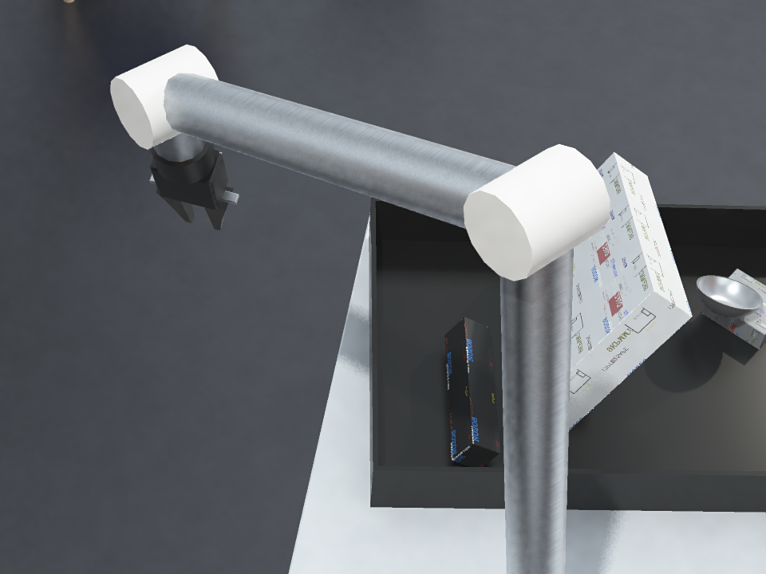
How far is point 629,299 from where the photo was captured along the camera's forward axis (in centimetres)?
133.7

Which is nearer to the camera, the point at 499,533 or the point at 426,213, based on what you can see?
the point at 426,213

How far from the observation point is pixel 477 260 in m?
1.673

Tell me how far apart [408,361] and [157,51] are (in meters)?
1.759

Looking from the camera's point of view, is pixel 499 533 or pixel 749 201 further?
pixel 749 201

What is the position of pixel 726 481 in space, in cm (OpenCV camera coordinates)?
(36.8, 20.8, 140.2)

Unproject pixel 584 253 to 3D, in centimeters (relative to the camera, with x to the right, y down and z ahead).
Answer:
(22.7, -3.8, 147.8)

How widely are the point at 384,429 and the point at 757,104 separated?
1.894m

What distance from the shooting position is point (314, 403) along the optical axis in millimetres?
2462

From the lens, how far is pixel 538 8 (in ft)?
10.724

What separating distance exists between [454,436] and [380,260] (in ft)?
0.970

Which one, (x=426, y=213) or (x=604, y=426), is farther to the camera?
(x=604, y=426)

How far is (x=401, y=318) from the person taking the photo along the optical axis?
1.605 meters

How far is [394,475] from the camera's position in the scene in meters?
1.386

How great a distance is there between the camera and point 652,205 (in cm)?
150.1

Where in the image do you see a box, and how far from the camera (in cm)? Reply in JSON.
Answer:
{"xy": [471, 394], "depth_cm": 147.2}

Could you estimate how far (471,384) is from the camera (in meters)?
1.481

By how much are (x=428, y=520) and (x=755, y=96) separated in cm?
198.6
